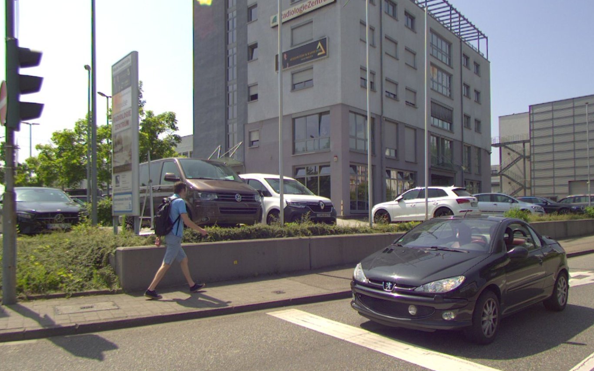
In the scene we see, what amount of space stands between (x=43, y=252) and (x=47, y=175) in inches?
834

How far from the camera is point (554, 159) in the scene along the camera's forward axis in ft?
198

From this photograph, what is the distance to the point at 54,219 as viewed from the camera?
8190 mm

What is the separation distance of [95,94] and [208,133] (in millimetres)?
24834

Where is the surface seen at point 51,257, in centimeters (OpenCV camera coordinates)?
(-410, 116, 703)

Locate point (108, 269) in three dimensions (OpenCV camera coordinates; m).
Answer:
(-3.04, 1.31, 6.81)

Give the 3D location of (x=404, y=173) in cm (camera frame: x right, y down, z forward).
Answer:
(804, -88, 3280)

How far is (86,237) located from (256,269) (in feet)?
11.6

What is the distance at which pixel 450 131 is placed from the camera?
3915cm

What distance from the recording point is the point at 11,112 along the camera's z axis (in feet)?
18.0

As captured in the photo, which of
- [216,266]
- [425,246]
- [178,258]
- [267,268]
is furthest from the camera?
[267,268]

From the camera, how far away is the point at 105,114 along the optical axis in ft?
77.5

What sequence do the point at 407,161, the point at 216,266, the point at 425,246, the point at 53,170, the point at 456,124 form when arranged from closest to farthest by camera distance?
the point at 425,246
the point at 216,266
the point at 53,170
the point at 407,161
the point at 456,124

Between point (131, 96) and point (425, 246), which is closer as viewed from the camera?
point (425, 246)

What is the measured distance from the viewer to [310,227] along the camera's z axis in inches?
395

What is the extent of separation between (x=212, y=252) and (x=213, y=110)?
1119 inches

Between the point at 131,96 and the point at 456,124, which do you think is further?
the point at 456,124

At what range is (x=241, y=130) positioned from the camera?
3253cm

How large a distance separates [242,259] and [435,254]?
3976mm

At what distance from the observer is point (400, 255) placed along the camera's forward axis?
17.7 feet

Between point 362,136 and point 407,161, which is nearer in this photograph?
point 362,136

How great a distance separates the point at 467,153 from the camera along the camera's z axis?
42.8m

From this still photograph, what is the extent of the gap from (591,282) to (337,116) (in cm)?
1921
